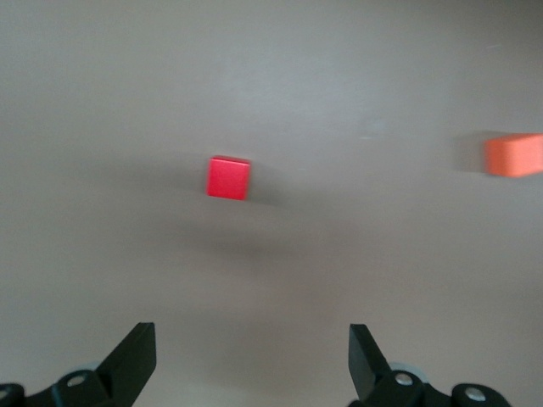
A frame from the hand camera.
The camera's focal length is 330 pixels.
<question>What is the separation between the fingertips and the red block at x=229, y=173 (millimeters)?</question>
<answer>283 mm</answer>
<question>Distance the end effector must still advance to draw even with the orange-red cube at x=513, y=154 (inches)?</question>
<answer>10.8 in</answer>
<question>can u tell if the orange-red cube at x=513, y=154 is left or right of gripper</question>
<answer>Right</answer>
